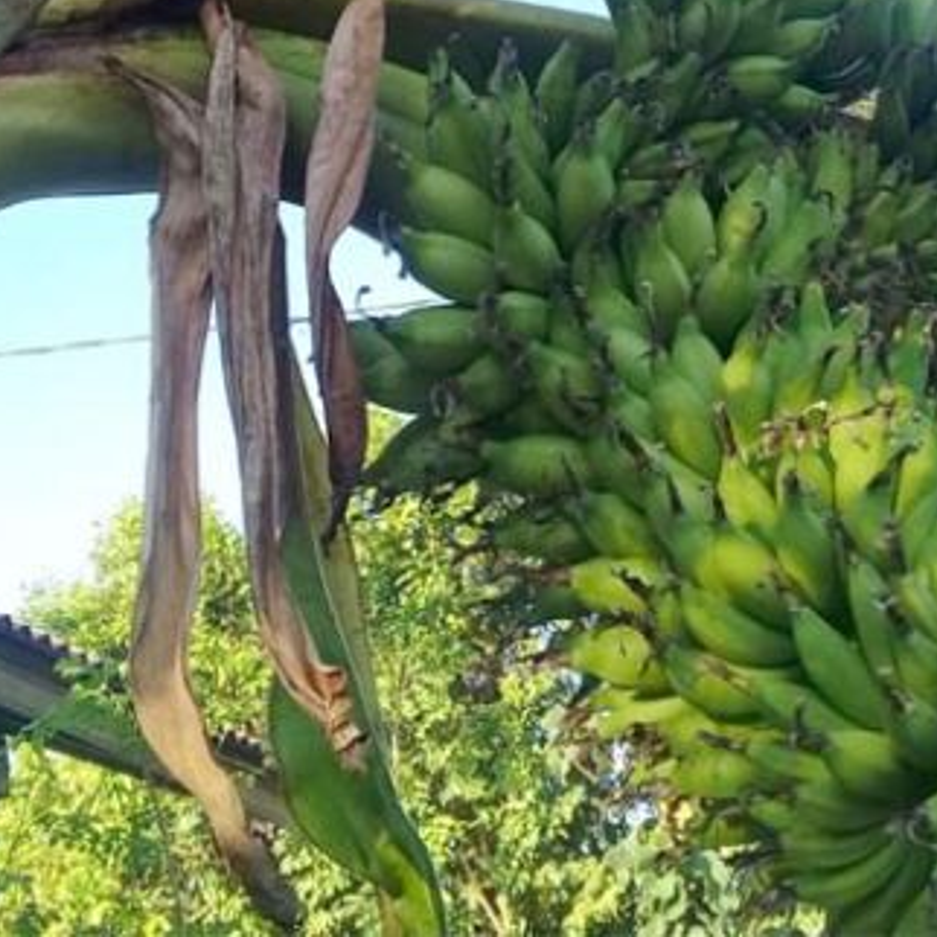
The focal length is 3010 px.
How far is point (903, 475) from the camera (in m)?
1.989
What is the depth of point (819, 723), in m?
1.952
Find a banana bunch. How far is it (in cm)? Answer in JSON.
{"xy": [886, 650], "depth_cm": 194.2}
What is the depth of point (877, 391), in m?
2.038
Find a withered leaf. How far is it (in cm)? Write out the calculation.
Location: (184, 507)
Endpoints: (149, 77), (266, 915)
Size in pixels = sqrt((266 - 149)**2 + (915 - 77)**2) = 846 px
Actual size ~ 59.4 cm
Distance = focal length * actual size / size in pixels = 3010 * 59.4 / 846 = 211.3 cm
